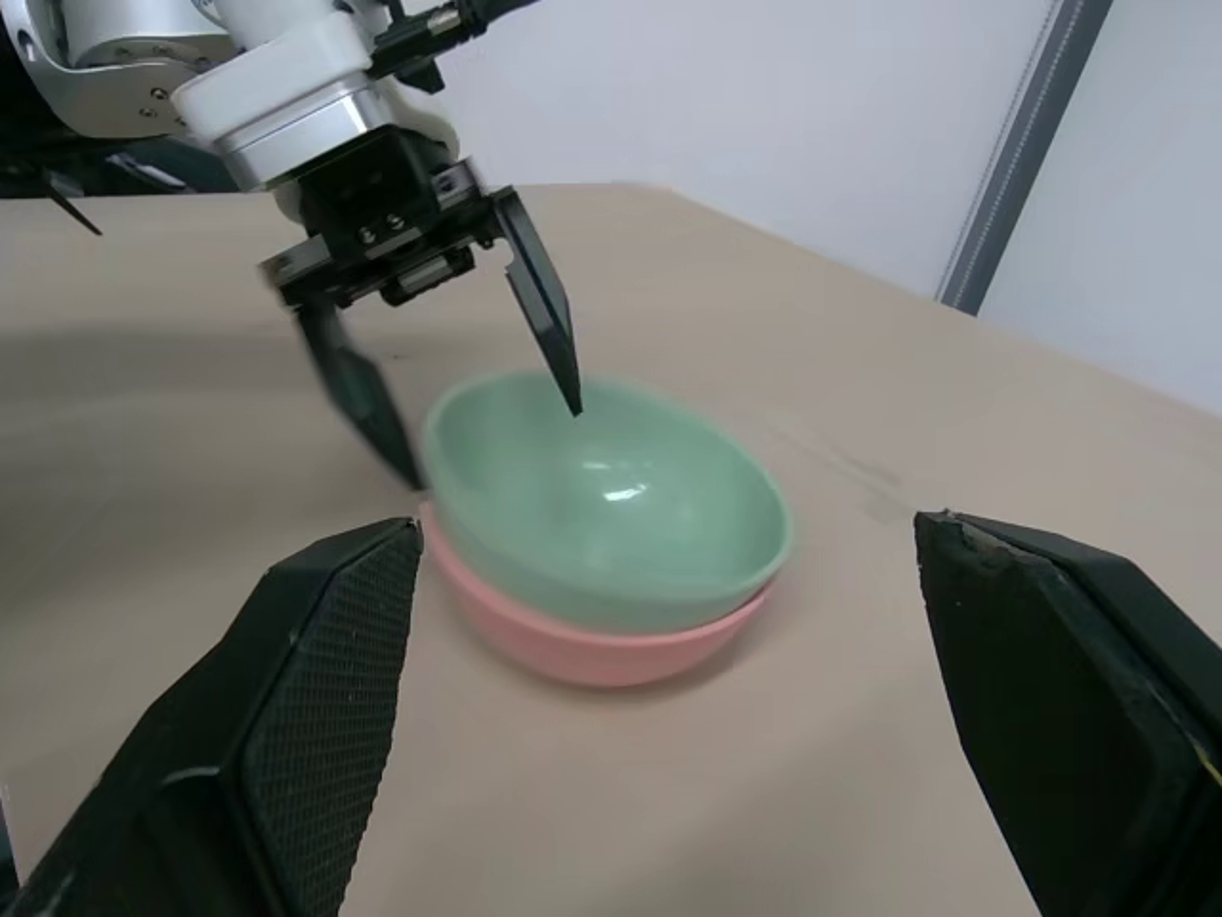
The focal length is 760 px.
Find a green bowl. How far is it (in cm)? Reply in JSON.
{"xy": [600, 539], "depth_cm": 30.4}
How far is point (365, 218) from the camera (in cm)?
22.4
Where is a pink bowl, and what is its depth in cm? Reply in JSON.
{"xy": [558, 650], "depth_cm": 23.5}
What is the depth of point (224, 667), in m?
0.063
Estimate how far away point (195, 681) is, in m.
0.062
